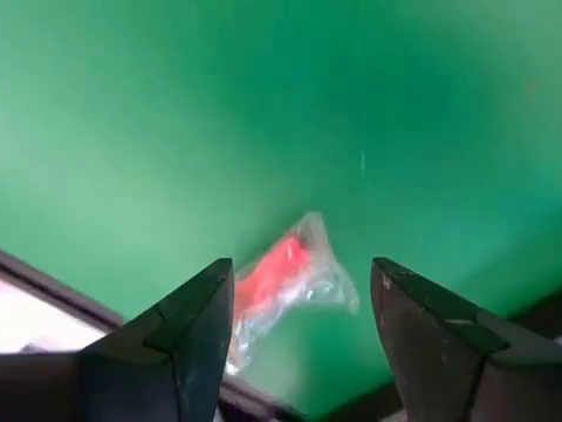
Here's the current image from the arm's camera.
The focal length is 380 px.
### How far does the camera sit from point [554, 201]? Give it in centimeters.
12.7 cm

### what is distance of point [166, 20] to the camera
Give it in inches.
4.4 in

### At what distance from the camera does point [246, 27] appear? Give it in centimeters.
11.0 cm

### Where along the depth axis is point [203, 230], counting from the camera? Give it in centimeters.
15.3 cm

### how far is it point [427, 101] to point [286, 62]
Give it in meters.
0.044 m

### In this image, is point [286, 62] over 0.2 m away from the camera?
no

